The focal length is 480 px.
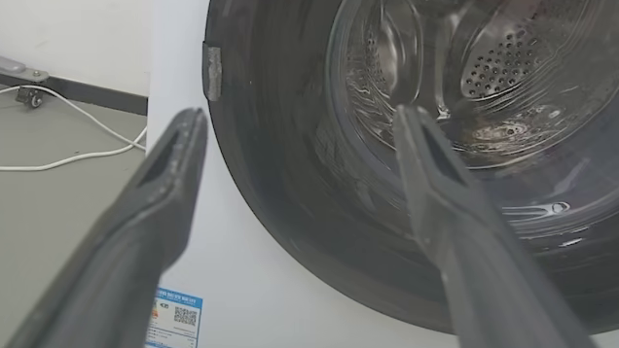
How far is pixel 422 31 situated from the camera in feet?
1.414

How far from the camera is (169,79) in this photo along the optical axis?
0.424m

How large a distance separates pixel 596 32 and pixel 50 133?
1073mm

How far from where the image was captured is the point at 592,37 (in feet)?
1.316

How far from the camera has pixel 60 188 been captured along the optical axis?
937 millimetres

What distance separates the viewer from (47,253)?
0.807m

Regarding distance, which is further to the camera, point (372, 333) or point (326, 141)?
point (372, 333)

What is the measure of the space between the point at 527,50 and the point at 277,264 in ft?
1.116

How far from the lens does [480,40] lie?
43.1 cm

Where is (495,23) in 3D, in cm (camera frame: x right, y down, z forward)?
(17.0, -13.7, 41.8)

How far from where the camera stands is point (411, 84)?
0.465m

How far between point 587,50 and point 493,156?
0.135 m

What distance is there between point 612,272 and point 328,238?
0.258 m

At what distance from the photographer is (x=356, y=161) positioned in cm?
46.0

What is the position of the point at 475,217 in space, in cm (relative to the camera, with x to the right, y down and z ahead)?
(2.4, 0.6, 7.2)

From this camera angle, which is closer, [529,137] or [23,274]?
[529,137]

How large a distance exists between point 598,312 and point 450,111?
0.747ft

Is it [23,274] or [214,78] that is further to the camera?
[23,274]

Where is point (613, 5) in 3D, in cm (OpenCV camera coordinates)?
(25.4, -13.9, 37.3)

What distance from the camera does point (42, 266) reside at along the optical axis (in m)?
0.782

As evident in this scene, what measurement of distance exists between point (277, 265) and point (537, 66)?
13.32 inches
